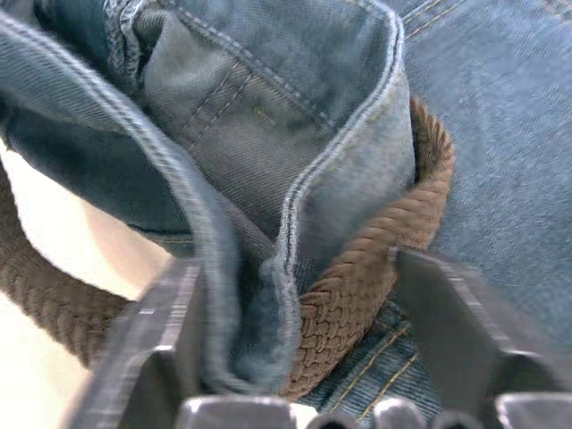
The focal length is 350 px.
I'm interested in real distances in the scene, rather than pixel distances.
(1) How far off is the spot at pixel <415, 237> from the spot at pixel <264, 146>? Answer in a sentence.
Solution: The actual distance between the spot at pixel <264, 146> and the spot at pixel <415, 237> is close to 70 millimetres.
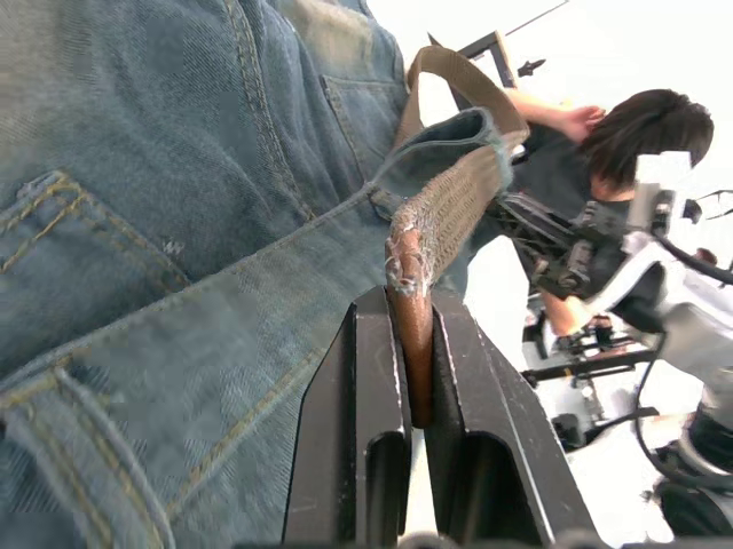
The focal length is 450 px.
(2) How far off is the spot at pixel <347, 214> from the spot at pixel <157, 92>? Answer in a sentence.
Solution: The actual distance between the spot at pixel <157, 92> and the spot at pixel <347, 214> is close to 99 millimetres.
